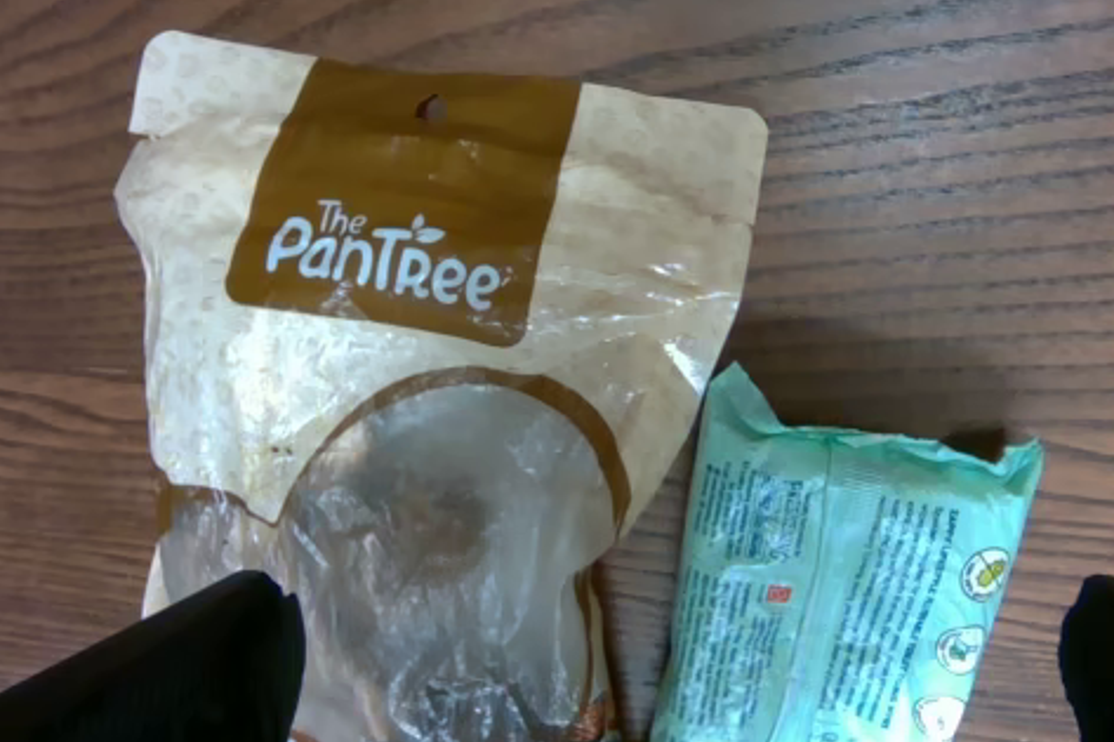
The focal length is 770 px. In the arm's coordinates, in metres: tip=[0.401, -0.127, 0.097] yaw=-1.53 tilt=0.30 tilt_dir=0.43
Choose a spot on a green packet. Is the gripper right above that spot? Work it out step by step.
Green packet: at (851, 524)
Going straight down, the gripper lands at: (695, 435)
Gap right in the picture ≈ 0.034 m
Gap up in the picture ≈ -0.016 m
Picture right, in the arm's axes = (cos(yaw), sin(yaw)) = (cos(-1.53), sin(-1.53)) = (0.041, -0.999)
Picture up, in the arm's axes = (-sin(yaw), cos(yaw)) = (0.999, 0.041)
Move = gap right * picture right + gap up * picture up = 0.034 * (0.041, -0.999) + (-0.016) * (0.999, 0.041) = (-0.015, -0.035) m
Target = tip + move = (0.401, -0.127) + (-0.015, -0.035) = (0.386, -0.162) m
Distance to move = sqrt((-0.015)^2 + (-0.035)^2) = 0.038 m
Lined up (within 0.02 m)? 0.038 >= 0.02, so no
